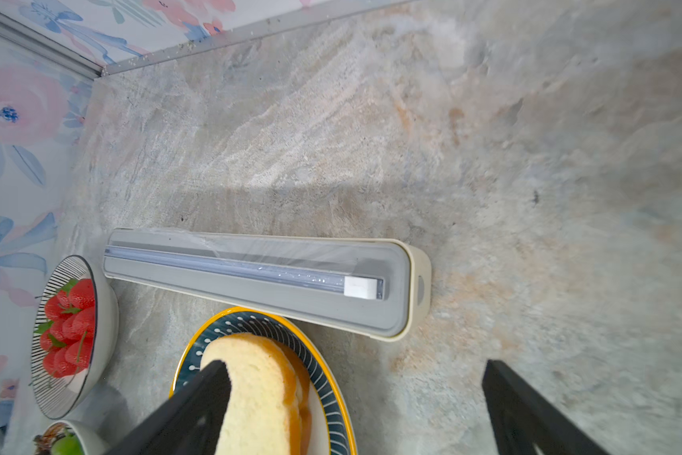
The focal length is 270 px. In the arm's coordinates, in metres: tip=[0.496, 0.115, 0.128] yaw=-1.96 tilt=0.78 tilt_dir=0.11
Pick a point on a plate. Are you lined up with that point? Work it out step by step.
Plate: pixel (331, 443)
Going straight down, the gripper lands at: (429, 327)
Gap right in the image ≈ -0.069 m
Gap up in the image ≈ -0.077 m
Image right, in the arm's axes = (cos(yaw), sin(yaw)) = (cos(-1.96), sin(-1.96)) = (-0.379, -0.925)
Image up, in the arm's axes = (-sin(yaw), cos(yaw)) = (0.925, -0.379)
Move = gap right · image right + gap up · image up = -0.069 · (-0.379, -0.925) + (-0.077) · (0.925, -0.379) = (-0.045, 0.093) m
New position = tip + move = (0.496, 0.115) + (-0.045, 0.093) = (0.451, 0.208) m
Length of the move = √((-0.045)² + 0.093²) = 0.103 m
Lined up (within 0.02 m)? 0.103 ≥ 0.02, so no
